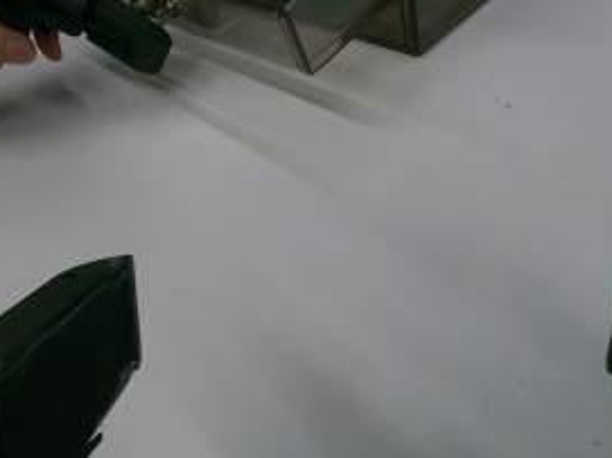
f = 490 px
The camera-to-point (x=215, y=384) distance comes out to 16.7 cm.
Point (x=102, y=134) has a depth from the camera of 29.4 cm.
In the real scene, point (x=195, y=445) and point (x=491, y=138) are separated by 16.1 cm, point to point.
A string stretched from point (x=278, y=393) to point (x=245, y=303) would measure 3.9 cm.
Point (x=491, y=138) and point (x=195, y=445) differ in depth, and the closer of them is point (x=195, y=445).
